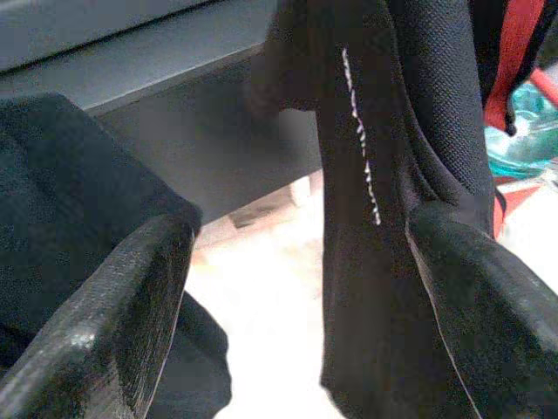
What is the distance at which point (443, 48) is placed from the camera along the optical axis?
0.339 feet

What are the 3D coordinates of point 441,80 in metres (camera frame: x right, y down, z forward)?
(0.047, -0.038, 0.105)

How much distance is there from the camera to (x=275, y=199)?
1003mm

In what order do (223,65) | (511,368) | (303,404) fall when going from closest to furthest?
1. (511,368)
2. (223,65)
3. (303,404)

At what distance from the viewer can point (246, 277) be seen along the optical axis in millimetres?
885

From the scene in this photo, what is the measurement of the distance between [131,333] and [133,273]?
11mm

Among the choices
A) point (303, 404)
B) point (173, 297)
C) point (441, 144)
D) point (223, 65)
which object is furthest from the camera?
point (303, 404)

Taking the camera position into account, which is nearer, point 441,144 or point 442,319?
point 442,319

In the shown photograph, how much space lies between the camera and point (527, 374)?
2.22 inches

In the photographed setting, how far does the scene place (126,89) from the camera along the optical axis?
0.449 meters

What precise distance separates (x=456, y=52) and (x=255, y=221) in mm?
876

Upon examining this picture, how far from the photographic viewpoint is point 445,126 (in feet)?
0.355

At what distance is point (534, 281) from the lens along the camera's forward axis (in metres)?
0.063

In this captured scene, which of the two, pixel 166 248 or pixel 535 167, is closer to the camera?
pixel 166 248

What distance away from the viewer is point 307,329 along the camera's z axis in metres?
0.818

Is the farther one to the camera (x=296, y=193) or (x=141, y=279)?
(x=296, y=193)

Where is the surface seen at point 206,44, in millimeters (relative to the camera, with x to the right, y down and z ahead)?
(-106, -228, 496)

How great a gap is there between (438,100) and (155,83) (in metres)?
0.422

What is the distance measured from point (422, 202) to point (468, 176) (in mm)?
16

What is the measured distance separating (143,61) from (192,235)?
466mm

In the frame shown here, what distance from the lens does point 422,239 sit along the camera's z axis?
0.293 ft

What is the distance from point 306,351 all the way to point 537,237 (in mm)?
653

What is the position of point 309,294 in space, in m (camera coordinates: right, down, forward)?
(0.065, 0.208, 0.860)
